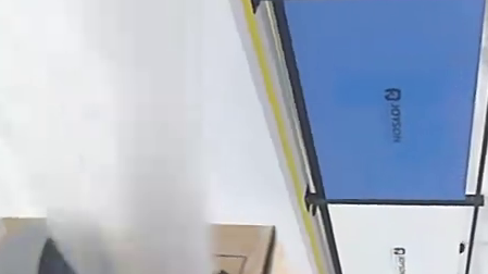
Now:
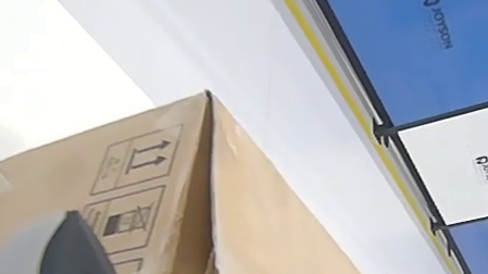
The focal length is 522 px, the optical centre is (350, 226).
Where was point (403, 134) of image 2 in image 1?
[332, 207]
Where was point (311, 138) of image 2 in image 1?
[247, 192]
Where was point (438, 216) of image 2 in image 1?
out of view
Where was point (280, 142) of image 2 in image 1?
[218, 190]
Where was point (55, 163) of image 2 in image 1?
hidden
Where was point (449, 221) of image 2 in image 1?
out of view
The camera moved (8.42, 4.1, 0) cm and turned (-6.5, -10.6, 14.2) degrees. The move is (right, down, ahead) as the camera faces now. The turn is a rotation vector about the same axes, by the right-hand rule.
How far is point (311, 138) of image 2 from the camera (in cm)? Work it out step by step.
In image 1: (247, 192)
Lens distortion: small
With the camera's turn undone = (247, 192) rotated by (6.5, 10.6, -14.2) degrees = (331, 148)
Parallax in x = 331 - 311 = 20 px
Pixels from centre = 331 - 350 = -19 px
Depth = (focal length × move right - pixels from centre × move ahead) / parallax = (522 × 8.42 - (-19) × 0) / 20 = (4395.24 - 0) / 20 = 4395.24 / 20 = 219.8 cm
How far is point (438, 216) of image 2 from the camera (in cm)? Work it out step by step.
In image 1: out of view, so can't triangulate
Estimated depth ≈ 373.9 cm
